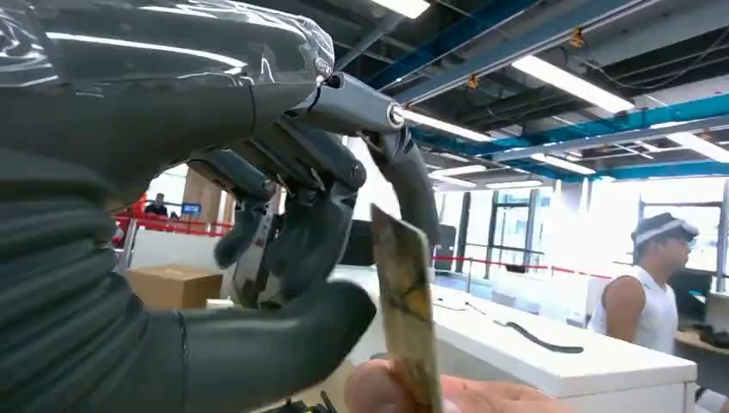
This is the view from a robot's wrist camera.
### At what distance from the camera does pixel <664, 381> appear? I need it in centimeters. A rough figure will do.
33

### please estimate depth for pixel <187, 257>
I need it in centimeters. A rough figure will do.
137

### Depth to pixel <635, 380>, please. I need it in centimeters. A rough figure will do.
31

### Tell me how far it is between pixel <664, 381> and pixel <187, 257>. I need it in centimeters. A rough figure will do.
141

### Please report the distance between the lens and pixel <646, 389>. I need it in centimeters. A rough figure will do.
32

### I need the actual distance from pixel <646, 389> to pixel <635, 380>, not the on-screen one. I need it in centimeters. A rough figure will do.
2

